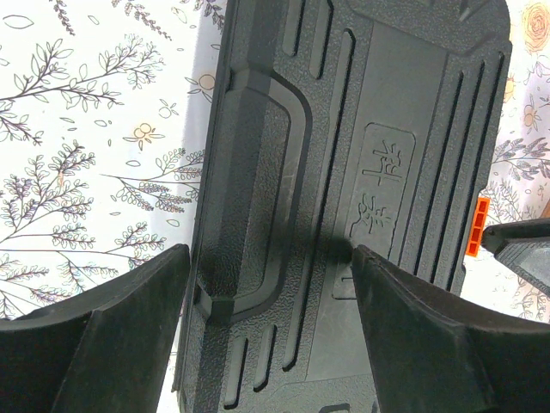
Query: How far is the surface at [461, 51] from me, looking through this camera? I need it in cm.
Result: Roughly 15.1 centimeters from the viewpoint.
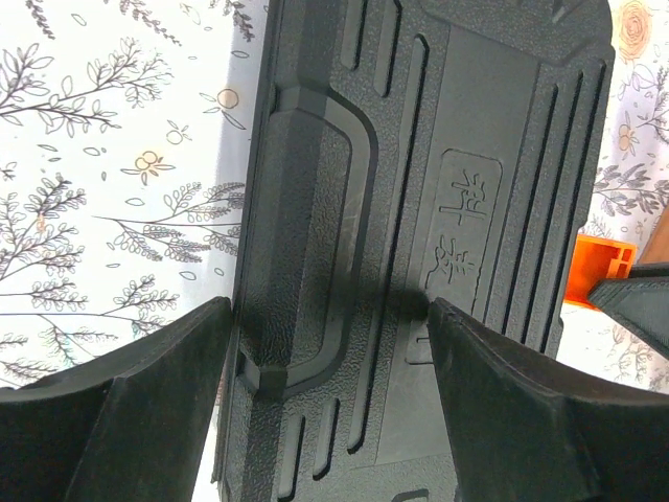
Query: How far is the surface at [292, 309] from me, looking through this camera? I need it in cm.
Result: Roughly 12.5 centimeters from the viewpoint.
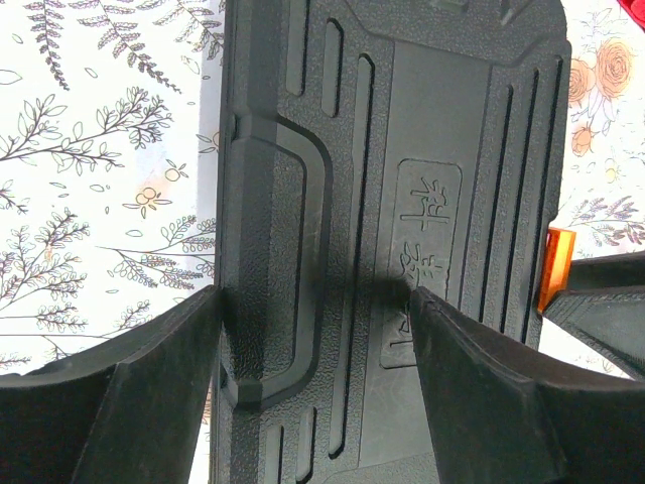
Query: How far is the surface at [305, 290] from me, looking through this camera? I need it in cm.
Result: Roughly 13.2 centimeters from the viewpoint.
